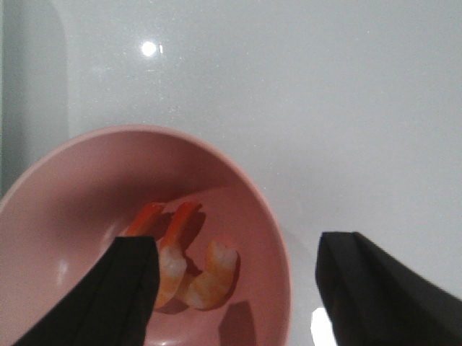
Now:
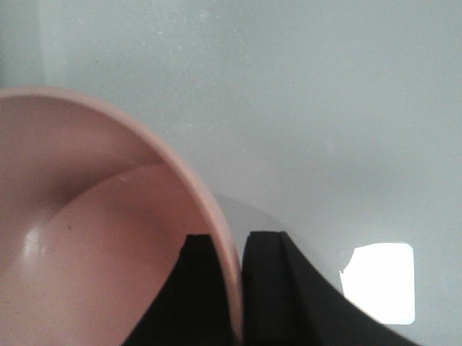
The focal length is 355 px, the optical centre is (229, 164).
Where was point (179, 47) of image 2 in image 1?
[194, 130]
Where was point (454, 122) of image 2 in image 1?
[432, 202]
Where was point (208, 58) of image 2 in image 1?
[220, 140]
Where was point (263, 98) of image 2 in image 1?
[268, 176]
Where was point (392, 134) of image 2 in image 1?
[381, 211]
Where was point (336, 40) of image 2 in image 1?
[330, 129]
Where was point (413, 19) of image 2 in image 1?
[393, 116]
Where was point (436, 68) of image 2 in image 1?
[414, 157]
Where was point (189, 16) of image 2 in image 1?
[204, 104]
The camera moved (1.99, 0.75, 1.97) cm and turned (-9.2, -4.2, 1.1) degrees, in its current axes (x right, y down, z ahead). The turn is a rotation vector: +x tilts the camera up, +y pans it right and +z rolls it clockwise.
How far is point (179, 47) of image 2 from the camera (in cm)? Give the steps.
Same point in image 1: (194, 130)
Lens distortion: small
Corrected for the turn = (194, 130) rotated by (9.2, 4.2, -1.1) degrees = (218, 72)
Disparity in x = 218 - 179 = 39 px
Pixels from centre = 218 - 229 = -11 px
Depth = (focal length * move right - pixels from centre * move ahead) / disparity = (355 * 1.99 - (-11) * 1.97) / 39 = (706.45 - (-21.67)) / 39 = 728.12 / 39 = 18.7 cm
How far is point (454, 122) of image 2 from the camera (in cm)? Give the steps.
Same point in image 1: (432, 202)
Lens distortion: small
Corrected for the turn = (432, 202) rotated by (9.2, 4.2, -1.1) degrees = (468, 141)
Disparity in y = 141 - 122 = 19 px
Pixels from centre = 141 - 164 = -23 px
Depth = (focal length * move down - pixels from centre * move ahead) / disparity = (355 * 0.75 - (-23) * 1.97) / 19 = (266.25 - (-45.31)) / 19 = 311.56 / 19 = 16.4 cm
